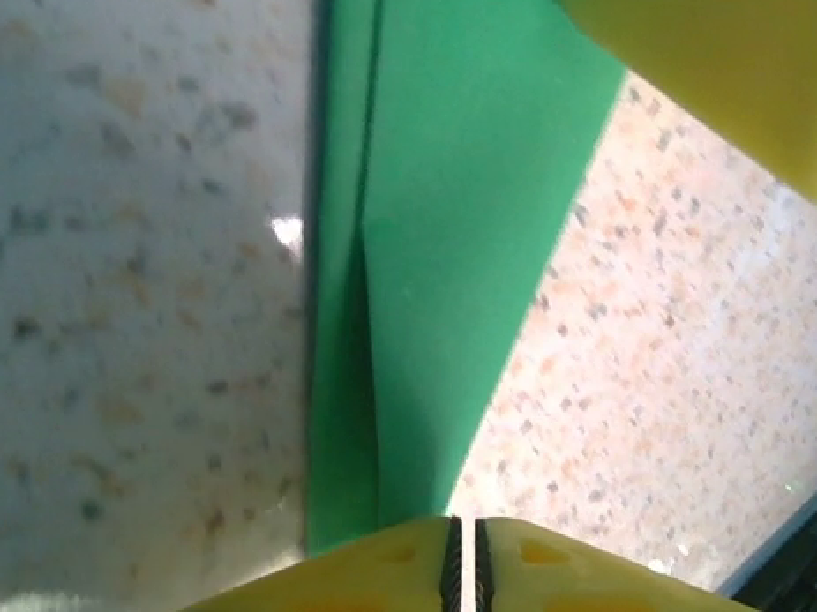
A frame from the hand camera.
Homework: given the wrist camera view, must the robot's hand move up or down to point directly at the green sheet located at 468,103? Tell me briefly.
It's up.
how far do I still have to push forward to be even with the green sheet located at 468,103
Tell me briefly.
Approximately 11 mm.
